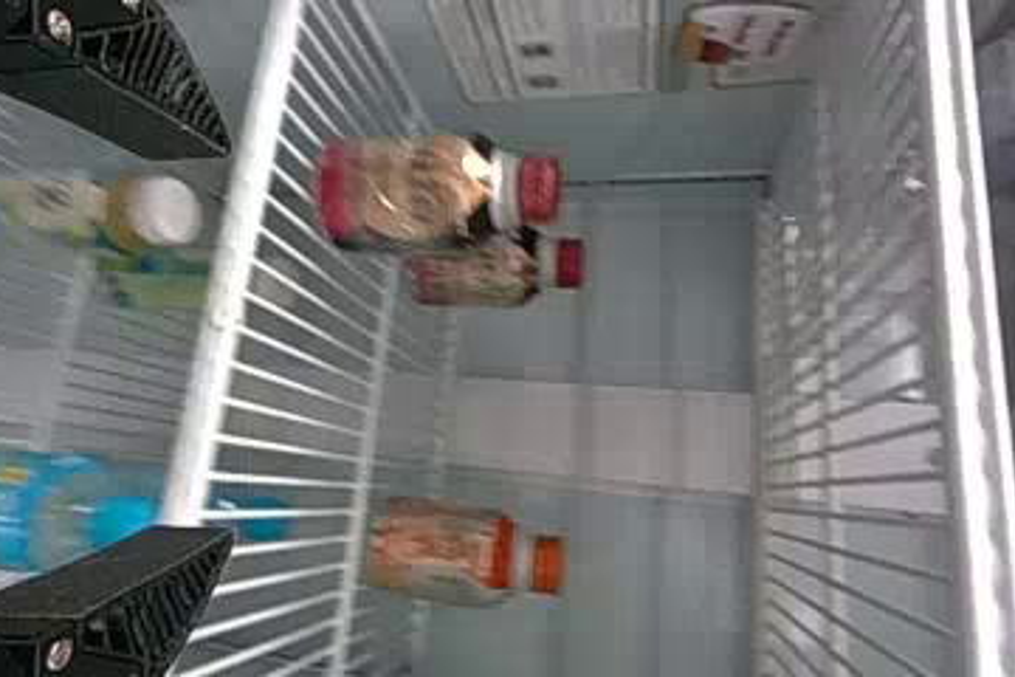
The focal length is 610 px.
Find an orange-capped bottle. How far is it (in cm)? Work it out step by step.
Position in the image: (452, 557)
Edge pixels: (372, 541), (561, 572)
Size in pixels = √((561 − 372)² + (572 − 541)²) = 192 px
Actual size ≈ 12.7 cm
Distance = focal length × actual size / size in pixels = 610 × 12.7 / 192 = 40.3 cm
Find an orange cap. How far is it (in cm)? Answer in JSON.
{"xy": [551, 545], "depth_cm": 40.0}
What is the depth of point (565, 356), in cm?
58.2
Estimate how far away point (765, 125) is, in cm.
46.4
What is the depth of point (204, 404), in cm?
26.5
